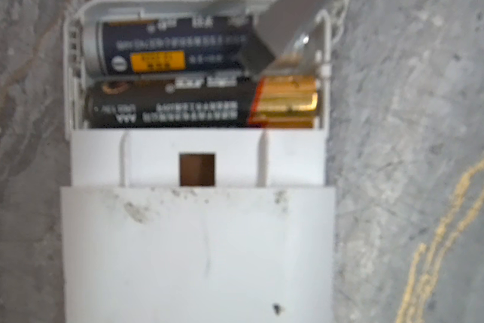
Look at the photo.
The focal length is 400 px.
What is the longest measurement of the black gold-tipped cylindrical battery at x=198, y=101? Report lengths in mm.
About 45 millimetres, I think.

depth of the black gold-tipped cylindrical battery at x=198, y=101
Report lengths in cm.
The depth is 7.6 centimetres.

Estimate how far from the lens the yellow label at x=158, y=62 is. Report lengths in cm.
The depth is 7.7 centimetres.

